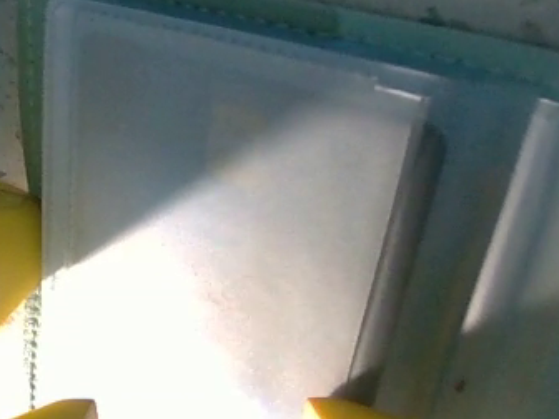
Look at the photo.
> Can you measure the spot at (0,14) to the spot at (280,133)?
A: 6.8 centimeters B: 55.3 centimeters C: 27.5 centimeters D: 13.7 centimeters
A: 6.8 centimeters
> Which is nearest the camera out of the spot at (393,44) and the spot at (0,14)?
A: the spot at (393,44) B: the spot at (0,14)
A: the spot at (393,44)
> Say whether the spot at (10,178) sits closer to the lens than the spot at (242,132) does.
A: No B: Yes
A: No
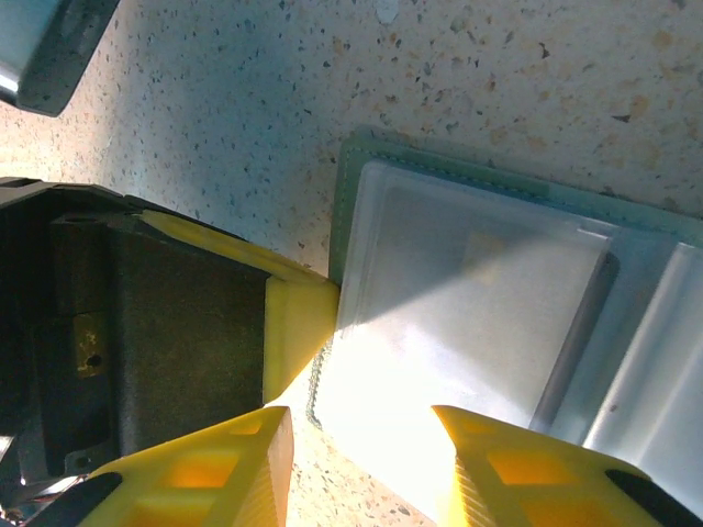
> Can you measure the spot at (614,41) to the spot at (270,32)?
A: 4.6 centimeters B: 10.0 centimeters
B: 10.0 centimeters
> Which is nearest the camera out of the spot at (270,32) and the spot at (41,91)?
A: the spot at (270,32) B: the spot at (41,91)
B: the spot at (41,91)
